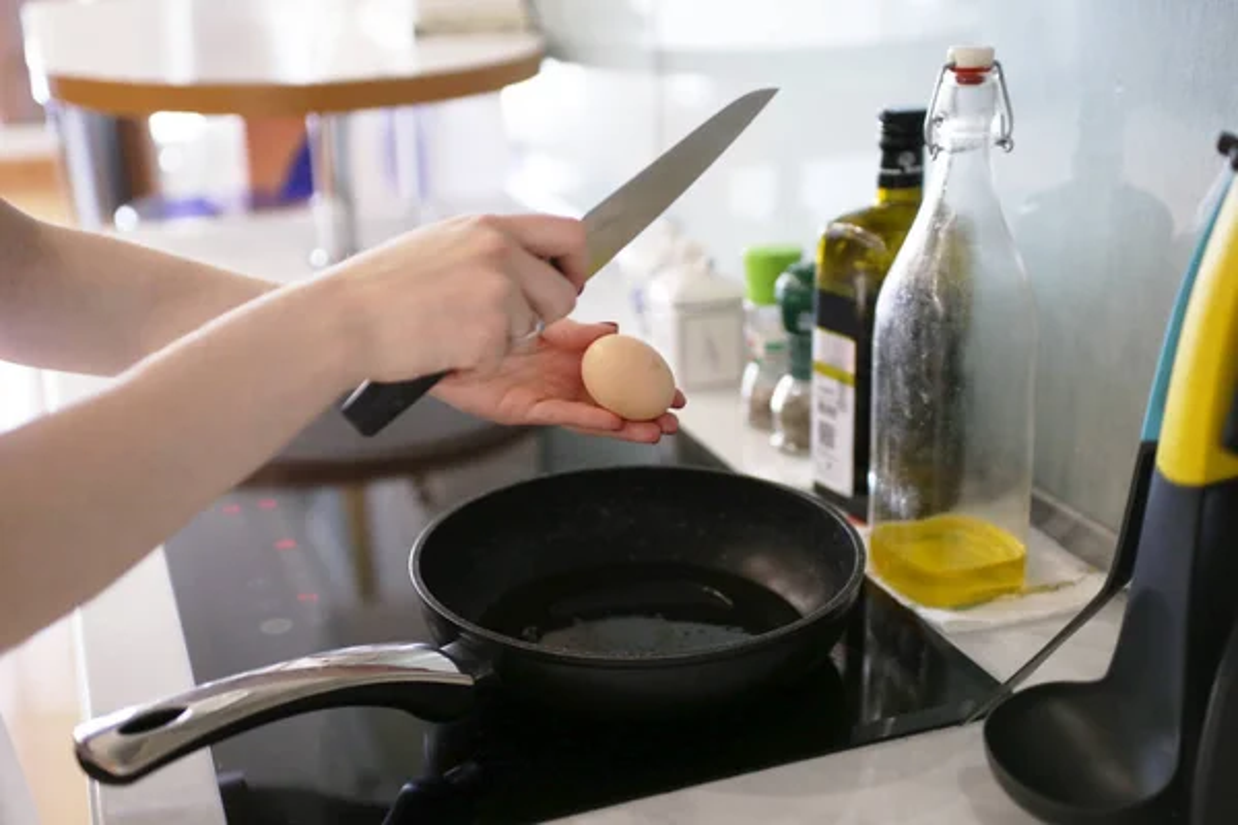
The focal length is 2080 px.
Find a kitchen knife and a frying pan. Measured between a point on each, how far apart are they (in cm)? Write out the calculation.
Kitchen knife: at (601, 238), depth: about 111.5 cm
Frying pan: at (564, 615), depth: about 114.8 cm
Difference across the image: about 20.7 cm
Depth difference = 114.8 - 111.5 = 3.3 cm
Total distance = sqrt(difference across the image^2 + depth difference^2) = sqrt(20.7^2 + 3.3^2) = 21.0 cm
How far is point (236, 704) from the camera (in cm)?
94.4
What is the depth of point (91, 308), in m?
1.140
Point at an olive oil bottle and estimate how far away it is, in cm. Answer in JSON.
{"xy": [857, 304], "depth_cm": 122.0}
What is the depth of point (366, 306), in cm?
96.6
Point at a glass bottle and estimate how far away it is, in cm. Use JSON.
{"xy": [956, 366], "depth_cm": 117.5}
